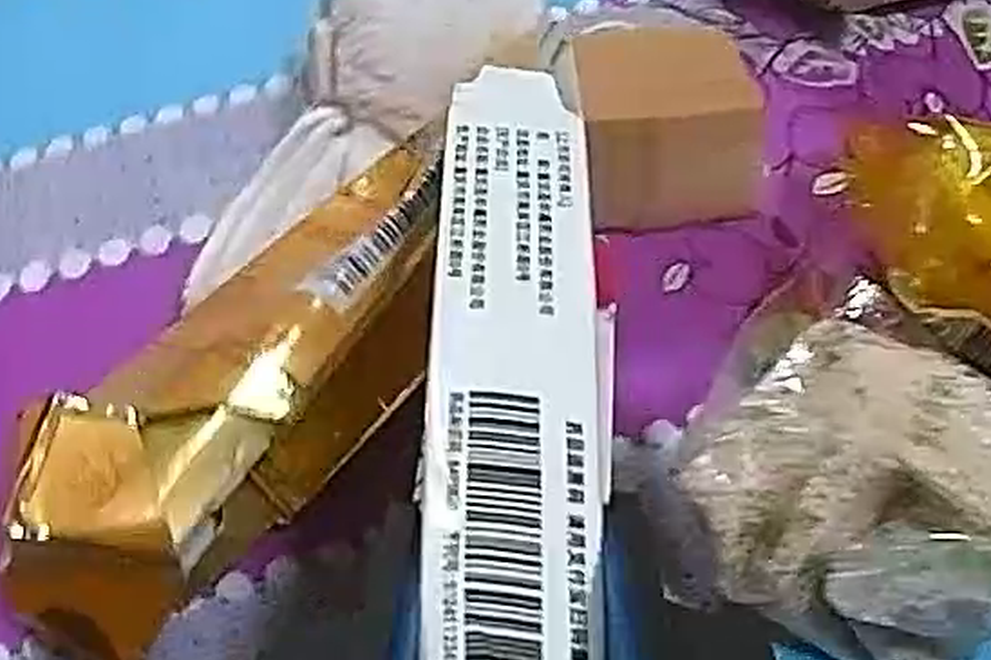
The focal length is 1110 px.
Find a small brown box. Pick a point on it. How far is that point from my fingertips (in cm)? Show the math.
Where the fingertips would meet: at (516, 564), depth: about 13.1 cm
Small brown box: at (664, 120), depth: about 20.9 cm
Forward = object depth - fingertip depth = 20.9 - 13.1 = 7.8 cm
Right of the fingertips: about 2.8 cm
Down from the fingertips: about -6.4 cm
Total distance = sqrt(forward^2 + right^2 + down^2) = sqrt(7.8^2 + 2.8^2 + (-6.4)^2) = 10.5 cm
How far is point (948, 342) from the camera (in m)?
0.193
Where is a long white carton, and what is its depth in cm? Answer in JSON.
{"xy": [509, 418], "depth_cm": 11.1}
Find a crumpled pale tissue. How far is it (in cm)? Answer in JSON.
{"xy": [420, 31], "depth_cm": 21.9}
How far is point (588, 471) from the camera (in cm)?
10.8
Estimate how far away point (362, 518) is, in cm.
18.3
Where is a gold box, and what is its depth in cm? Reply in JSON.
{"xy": [219, 418], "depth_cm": 14.9}
